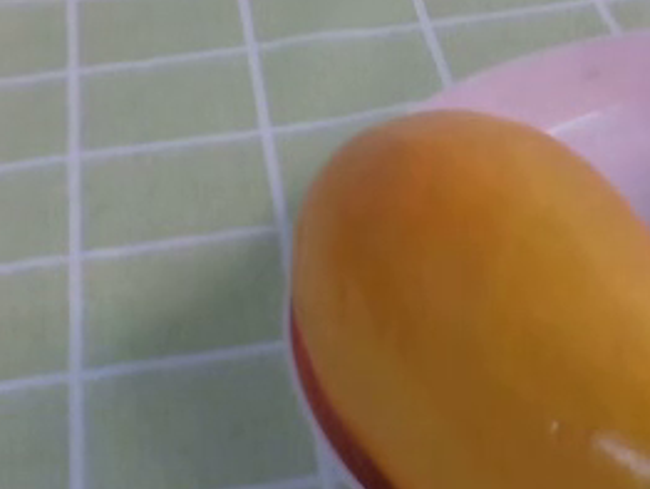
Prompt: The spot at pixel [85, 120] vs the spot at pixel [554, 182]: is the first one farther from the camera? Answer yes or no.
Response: yes

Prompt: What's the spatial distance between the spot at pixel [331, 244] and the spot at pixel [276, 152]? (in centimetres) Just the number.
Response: 11.0

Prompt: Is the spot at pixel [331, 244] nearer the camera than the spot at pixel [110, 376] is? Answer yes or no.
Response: yes

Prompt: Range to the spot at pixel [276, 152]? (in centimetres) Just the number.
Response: 36.4

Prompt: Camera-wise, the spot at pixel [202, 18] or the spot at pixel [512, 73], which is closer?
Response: spot at pixel [512, 73]

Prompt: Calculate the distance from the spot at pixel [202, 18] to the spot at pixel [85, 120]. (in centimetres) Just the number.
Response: 5.2

